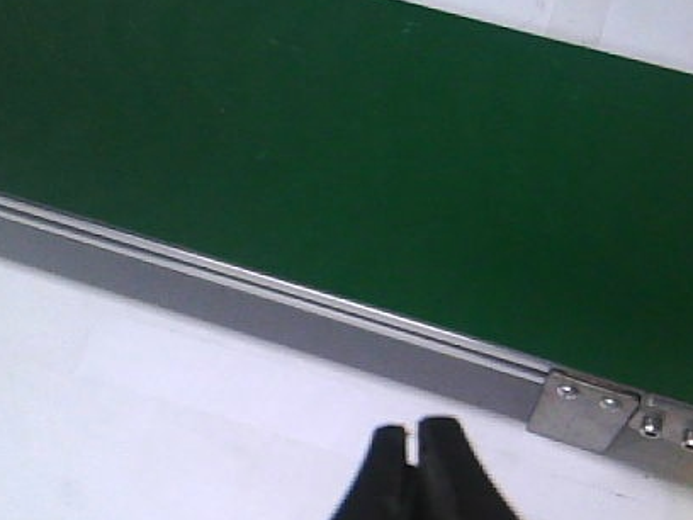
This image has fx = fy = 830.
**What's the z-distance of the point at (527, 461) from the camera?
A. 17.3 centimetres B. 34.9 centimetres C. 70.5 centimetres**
B

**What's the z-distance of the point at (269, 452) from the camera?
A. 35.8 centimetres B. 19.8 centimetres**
A

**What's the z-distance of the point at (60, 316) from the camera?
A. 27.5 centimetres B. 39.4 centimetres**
B

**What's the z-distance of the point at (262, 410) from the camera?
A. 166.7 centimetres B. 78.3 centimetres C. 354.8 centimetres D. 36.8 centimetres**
D

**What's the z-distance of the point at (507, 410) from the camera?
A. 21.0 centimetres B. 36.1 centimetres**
B

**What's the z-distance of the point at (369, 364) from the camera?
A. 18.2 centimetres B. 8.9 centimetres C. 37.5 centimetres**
C

